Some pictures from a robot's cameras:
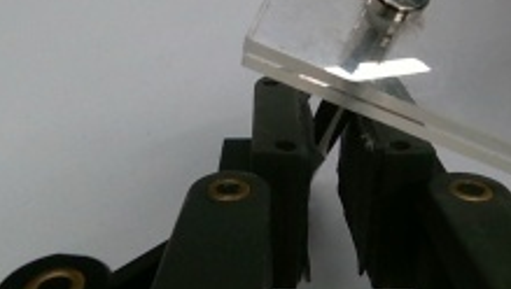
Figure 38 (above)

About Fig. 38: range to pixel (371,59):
6 centimeters
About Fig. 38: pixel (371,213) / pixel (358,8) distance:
3 centimeters
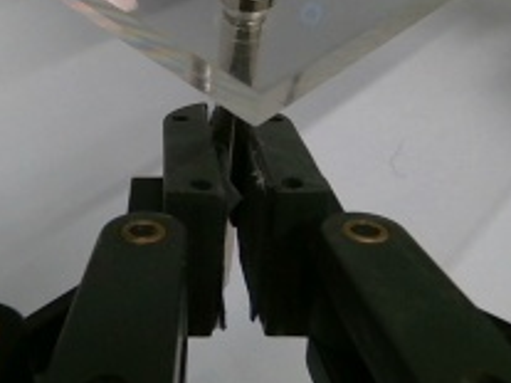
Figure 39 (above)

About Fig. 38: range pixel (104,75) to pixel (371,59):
10 centimeters
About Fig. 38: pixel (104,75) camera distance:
14 centimeters
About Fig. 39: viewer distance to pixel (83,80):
18 centimeters
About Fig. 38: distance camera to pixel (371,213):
8 centimeters
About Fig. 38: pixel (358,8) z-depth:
6 centimeters
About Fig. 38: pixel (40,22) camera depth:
15 centimeters
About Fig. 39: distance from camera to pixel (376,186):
20 centimeters
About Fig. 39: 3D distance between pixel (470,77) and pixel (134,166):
17 centimeters
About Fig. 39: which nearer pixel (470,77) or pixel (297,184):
pixel (297,184)
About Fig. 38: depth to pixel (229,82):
14 centimeters
